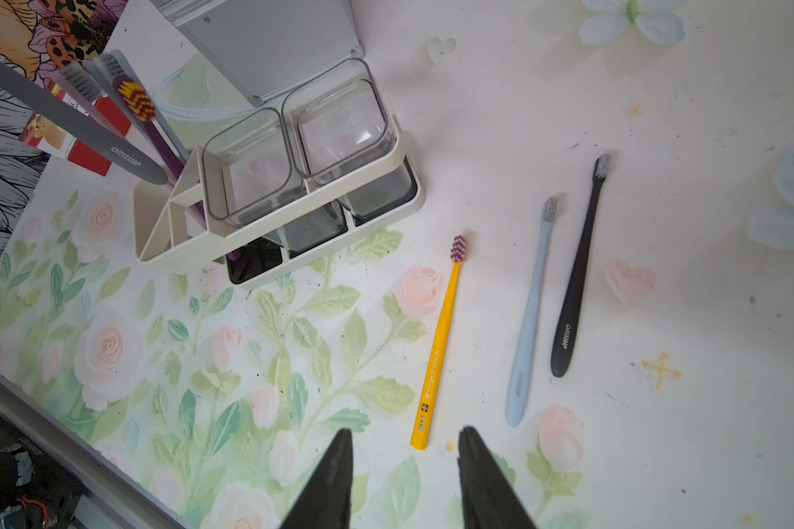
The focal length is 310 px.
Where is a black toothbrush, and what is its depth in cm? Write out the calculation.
Pixel: (566, 329)
Opposite edges: (557, 377), (601, 156)
Span in the image = sqrt((601 - 557)**2 + (377 - 156)**2) = 225 px
True span ~ 18.5 cm
Distance = focal length * true span / span in the image = 310 * 18.5 / 225 = 25.5 cm
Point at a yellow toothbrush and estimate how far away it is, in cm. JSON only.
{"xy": [457, 254], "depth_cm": 28.7}
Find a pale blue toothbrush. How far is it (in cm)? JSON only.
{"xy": [520, 380], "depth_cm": 26.0}
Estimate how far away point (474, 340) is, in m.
0.282
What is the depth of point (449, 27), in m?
0.361
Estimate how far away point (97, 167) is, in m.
0.449
